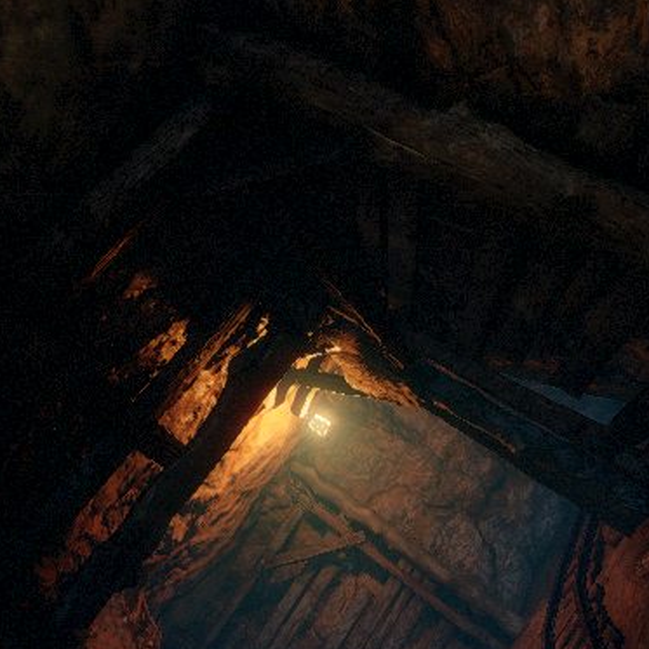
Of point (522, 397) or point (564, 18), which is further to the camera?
point (522, 397)

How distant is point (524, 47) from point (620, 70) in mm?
461

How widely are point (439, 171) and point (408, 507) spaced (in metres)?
8.93

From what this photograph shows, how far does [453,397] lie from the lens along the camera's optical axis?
6533mm

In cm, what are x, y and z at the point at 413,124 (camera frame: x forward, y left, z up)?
(278, -45, 101)

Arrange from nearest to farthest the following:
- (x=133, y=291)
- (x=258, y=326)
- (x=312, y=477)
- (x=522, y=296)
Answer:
1. (x=522, y=296)
2. (x=133, y=291)
3. (x=258, y=326)
4. (x=312, y=477)

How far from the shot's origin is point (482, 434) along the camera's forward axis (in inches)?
260

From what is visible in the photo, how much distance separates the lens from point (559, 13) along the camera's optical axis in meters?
2.55

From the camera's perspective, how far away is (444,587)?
30.8ft

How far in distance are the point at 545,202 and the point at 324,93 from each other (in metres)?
1.30

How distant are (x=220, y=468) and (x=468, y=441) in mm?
5519

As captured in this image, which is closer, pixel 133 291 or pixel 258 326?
pixel 133 291

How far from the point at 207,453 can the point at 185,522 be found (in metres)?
2.84

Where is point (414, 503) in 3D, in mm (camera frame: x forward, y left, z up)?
(10692, -1710, -3376)

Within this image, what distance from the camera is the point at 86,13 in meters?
2.91

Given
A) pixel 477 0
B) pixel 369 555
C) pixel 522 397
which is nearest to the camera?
pixel 477 0

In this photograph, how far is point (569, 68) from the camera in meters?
2.64

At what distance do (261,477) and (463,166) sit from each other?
7503mm

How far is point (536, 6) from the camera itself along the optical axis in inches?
102

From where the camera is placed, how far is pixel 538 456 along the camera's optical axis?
6.19 m

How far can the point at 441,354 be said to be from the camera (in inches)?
199

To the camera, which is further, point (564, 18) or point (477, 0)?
point (477, 0)

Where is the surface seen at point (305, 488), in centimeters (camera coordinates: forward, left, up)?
(1058, 36, -306)
